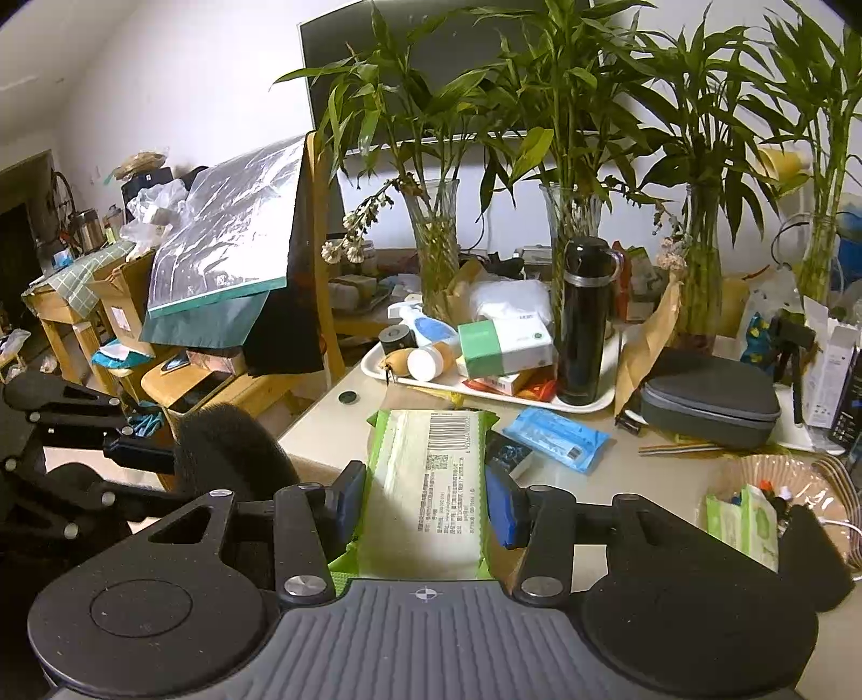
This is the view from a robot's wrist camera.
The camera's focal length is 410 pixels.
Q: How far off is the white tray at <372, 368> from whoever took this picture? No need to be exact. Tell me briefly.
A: The camera is 72 cm from the white tray at <372, 368>.
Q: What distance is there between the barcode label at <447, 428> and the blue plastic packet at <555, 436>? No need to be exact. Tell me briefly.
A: Best guess: 40 cm.
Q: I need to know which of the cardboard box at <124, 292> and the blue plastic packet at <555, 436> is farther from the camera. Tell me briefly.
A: The cardboard box is more distant.
